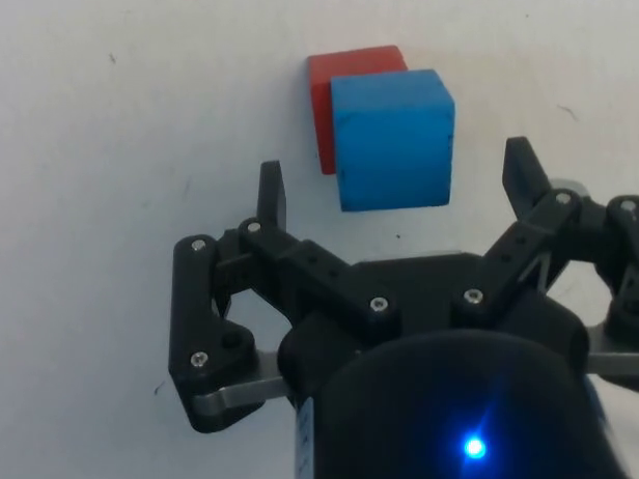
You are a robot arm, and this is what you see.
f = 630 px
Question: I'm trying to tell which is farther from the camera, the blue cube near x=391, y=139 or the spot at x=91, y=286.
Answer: The spot at x=91, y=286 is further.

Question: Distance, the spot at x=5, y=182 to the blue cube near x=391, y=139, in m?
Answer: Roughly 0.255 metres in a straight line.

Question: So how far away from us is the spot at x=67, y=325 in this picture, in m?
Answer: 0.440 metres, roughly.

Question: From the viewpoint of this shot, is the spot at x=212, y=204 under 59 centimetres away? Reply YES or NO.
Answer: YES

